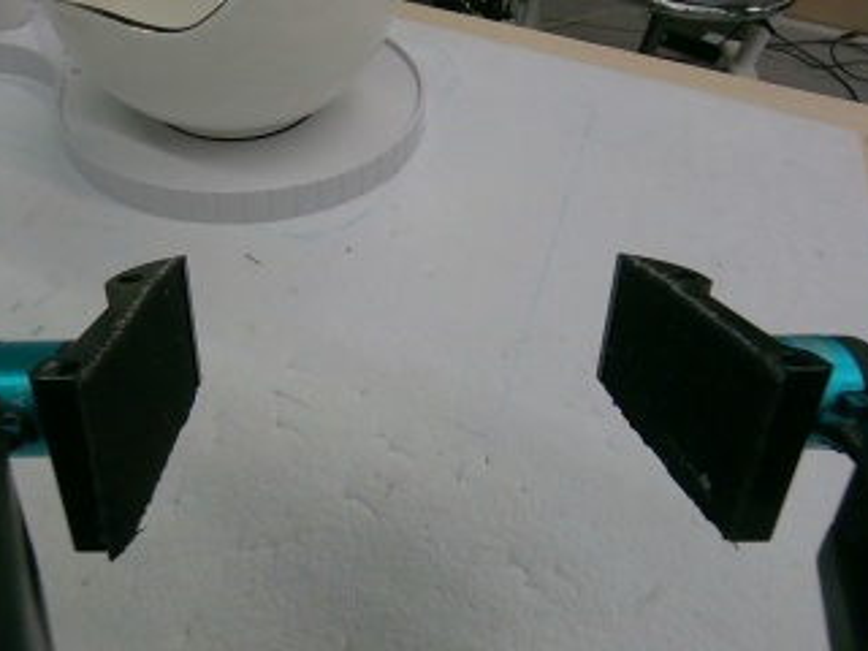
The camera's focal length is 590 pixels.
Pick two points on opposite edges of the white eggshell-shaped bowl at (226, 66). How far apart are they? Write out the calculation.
Actual size ≈ 10.1 cm
Opposite edges: (82, 69), (359, 69)
Apparent size = 359 - 82 = 277 px
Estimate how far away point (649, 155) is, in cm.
26.9
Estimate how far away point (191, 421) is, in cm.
17.2
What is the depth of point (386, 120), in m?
0.256
